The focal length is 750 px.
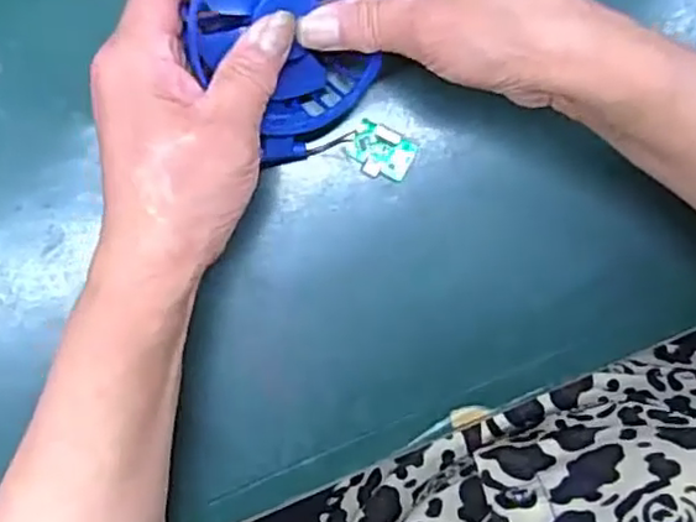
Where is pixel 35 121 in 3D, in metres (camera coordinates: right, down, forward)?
(-0.149, -0.066, 0.368)

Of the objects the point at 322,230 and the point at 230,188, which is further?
the point at 322,230

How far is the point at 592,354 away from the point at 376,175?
0.487 ft

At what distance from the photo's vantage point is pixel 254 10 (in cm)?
31.2

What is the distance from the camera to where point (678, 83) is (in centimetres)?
28.3

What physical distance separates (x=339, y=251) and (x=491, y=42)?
13.2 cm

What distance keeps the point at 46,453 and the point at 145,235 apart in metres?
0.099

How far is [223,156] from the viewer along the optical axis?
0.290m

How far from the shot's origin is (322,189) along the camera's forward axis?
37.1 cm

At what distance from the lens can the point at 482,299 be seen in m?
0.383

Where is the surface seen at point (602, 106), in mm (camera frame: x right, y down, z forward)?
(102, -62, 294)

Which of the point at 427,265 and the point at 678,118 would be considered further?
the point at 427,265

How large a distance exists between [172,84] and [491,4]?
12.5 cm

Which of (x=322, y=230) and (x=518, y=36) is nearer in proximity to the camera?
(x=518, y=36)

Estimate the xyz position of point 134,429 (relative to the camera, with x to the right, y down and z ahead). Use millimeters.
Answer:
(-87, 69, 313)

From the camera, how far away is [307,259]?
1.226 feet

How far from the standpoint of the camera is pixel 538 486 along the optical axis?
0.993ft

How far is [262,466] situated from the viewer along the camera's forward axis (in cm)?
37.4

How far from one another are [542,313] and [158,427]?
0.647 feet

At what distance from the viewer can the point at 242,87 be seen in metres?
0.301

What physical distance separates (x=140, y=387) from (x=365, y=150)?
0.151 meters
